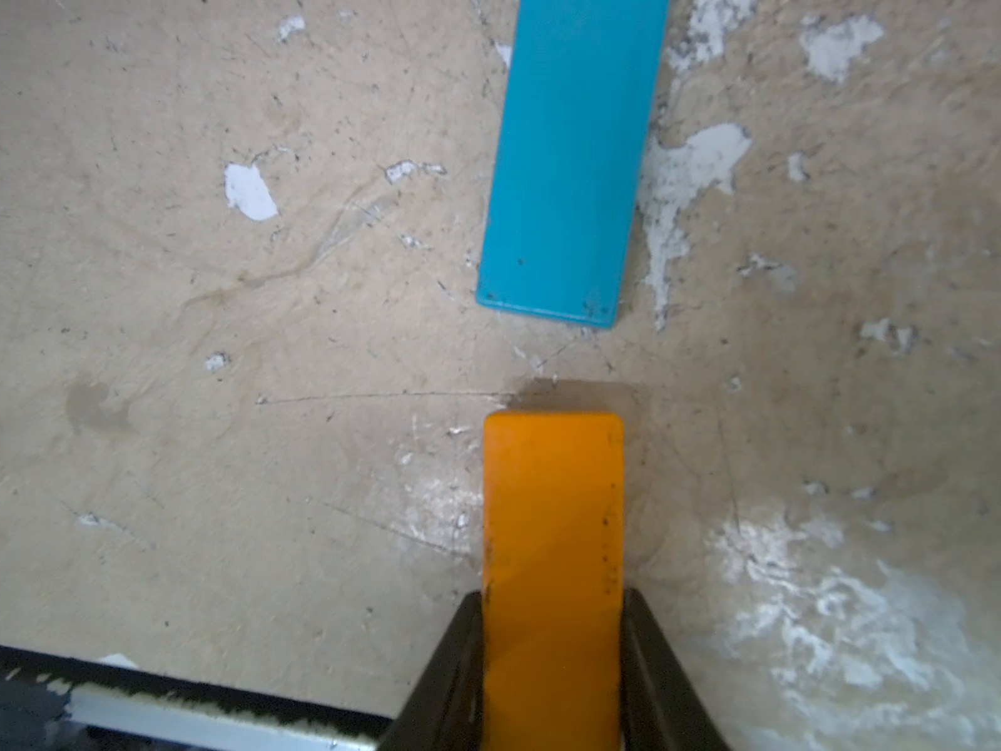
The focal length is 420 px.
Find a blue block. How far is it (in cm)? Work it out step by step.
Position in the image: (586, 45)
Opposite edges: (499, 141), (639, 164)
Size in the image = sqrt((639 - 499)^2 + (164 - 141)^2) = 142 px
Actual size: about 2.8 cm
Distance from the camera = focal length * actual size / size in the image = 420 * 2.8 / 142 = 8.3 cm
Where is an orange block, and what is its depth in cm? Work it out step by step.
Position in the image: (553, 457)
Opposite edges: (483, 581), (622, 582)
Size in the image = sqrt((622 - 483)^2 + (582 - 581)^2) = 139 px
Actual size: about 2.8 cm
Distance from the camera = focal length * actual size / size in the image = 420 * 2.8 / 139 = 8.5 cm
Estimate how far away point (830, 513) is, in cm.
9.3
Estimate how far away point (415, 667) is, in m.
0.109
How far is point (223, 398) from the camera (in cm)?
11.4
